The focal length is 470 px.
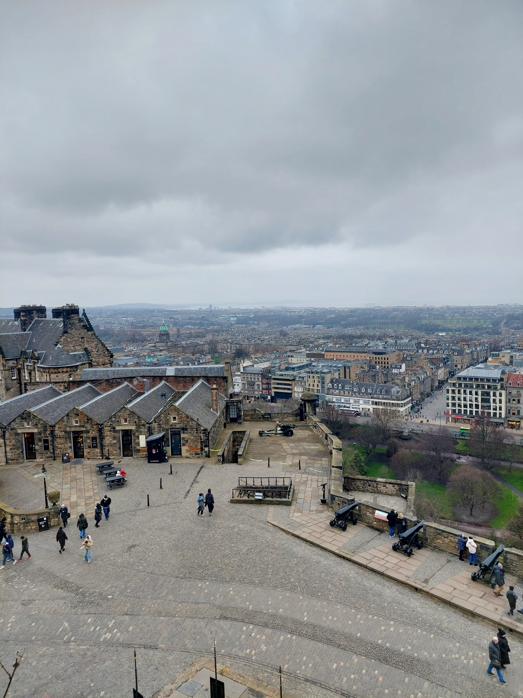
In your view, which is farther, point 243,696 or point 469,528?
point 469,528

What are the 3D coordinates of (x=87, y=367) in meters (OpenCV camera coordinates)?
(-14.64, 1.56, 39.81)

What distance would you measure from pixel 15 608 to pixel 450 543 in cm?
1327

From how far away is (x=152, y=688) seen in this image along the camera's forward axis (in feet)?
33.1

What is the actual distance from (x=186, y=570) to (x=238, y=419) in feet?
65.4

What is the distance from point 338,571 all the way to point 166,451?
580 inches

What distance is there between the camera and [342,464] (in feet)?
74.2

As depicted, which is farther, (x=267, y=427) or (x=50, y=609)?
(x=267, y=427)

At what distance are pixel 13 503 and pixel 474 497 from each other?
66481mm

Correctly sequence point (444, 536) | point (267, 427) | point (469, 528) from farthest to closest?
1. point (469, 528)
2. point (267, 427)
3. point (444, 536)

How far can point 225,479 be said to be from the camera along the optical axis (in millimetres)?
23047

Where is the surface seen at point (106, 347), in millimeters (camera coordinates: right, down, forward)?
(-13223, -136, 40594)

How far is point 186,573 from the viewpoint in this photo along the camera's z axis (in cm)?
1453

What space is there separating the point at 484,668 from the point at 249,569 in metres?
6.70

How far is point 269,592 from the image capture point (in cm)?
1334

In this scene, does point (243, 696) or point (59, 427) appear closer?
point (243, 696)

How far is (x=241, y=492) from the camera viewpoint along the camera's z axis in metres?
20.5

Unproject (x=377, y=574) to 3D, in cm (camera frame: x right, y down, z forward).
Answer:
(352, 681, 1434)

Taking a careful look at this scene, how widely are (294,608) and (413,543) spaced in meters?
5.23

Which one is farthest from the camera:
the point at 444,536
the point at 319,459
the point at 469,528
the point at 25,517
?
the point at 469,528

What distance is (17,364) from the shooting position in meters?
40.1

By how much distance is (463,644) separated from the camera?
37.1ft

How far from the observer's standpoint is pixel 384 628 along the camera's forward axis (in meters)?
11.7
